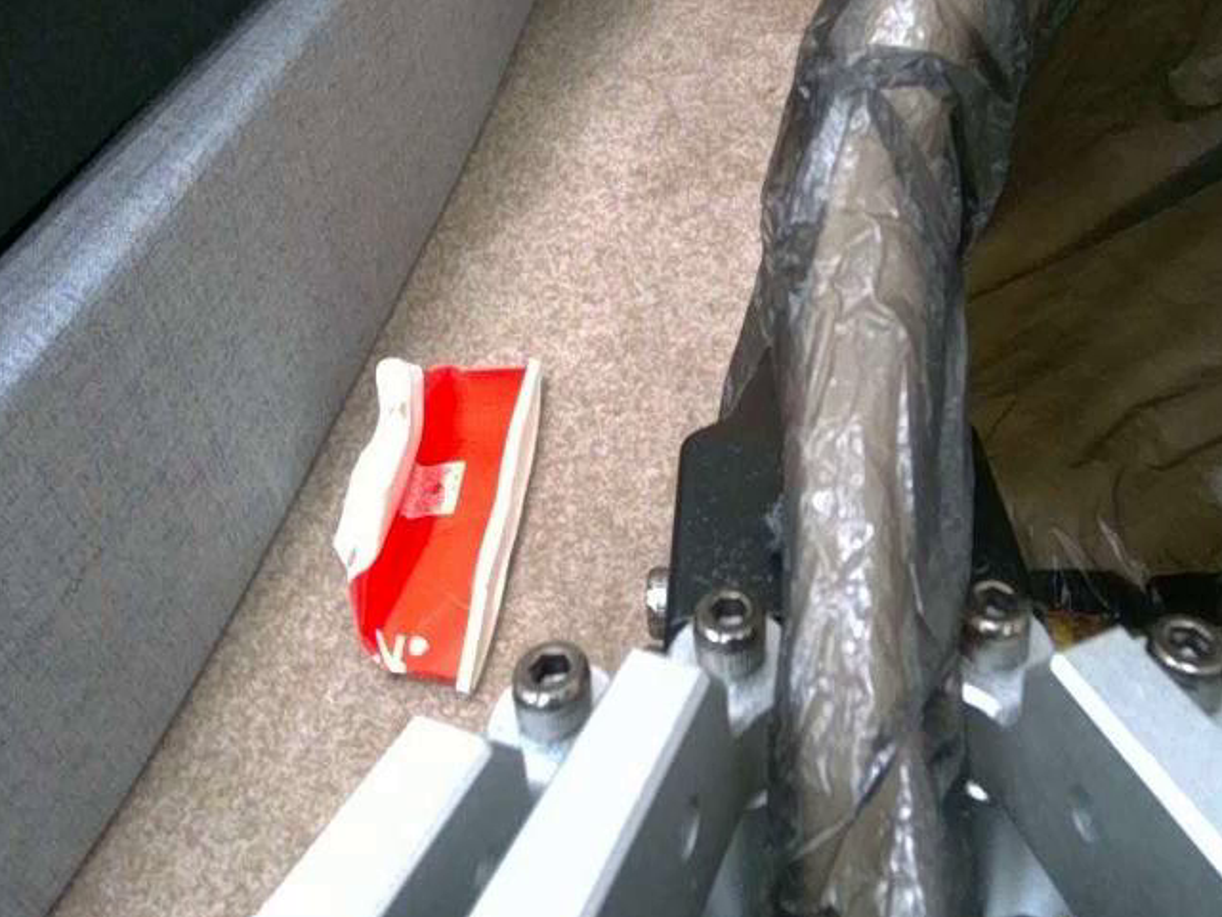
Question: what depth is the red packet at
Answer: 55.2 cm.

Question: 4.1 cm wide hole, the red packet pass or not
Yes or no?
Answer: No.

